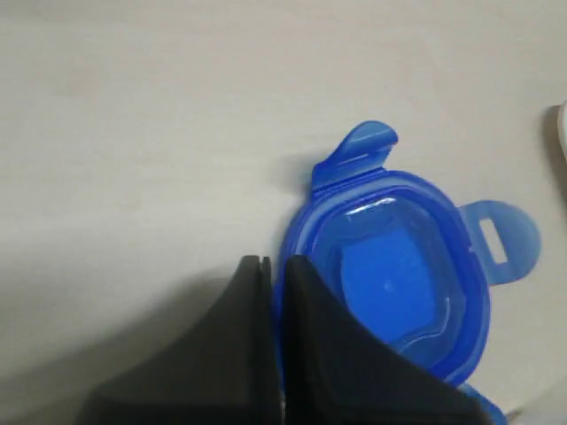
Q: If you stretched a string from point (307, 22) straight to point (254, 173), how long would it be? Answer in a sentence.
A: From point (307, 22) to point (254, 173) it is 7 centimeters.
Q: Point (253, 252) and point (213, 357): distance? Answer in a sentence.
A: A straight line from point (253, 252) to point (213, 357) would be 8 centimeters long.
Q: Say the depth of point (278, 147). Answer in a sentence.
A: Along the camera's viewing axis, point (278, 147) is 16 centimeters out.
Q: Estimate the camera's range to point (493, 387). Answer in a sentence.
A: The range from the camera to point (493, 387) is 18 centimeters.
